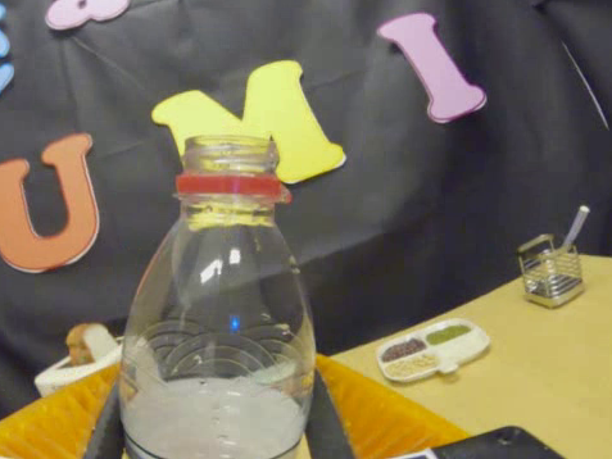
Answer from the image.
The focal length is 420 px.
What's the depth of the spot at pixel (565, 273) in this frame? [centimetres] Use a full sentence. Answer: From the viewpoint of this photo, the spot at pixel (565, 273) is 56.2 cm away.
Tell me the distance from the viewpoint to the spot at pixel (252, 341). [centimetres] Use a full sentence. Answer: Relative to the camera, the spot at pixel (252, 341) sits at a depth of 10.6 cm.
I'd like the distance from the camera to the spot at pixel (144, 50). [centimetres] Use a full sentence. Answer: From the lens, the spot at pixel (144, 50) is about 80.4 cm away.
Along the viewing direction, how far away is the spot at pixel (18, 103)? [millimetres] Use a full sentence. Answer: The estimated depth of the spot at pixel (18, 103) from the camera is 769 mm.
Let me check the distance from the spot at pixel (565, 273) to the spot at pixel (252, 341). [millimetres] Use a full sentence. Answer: Between the spot at pixel (565, 273) and the spot at pixel (252, 341), the distance is 624 mm.
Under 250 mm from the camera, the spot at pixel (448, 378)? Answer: no
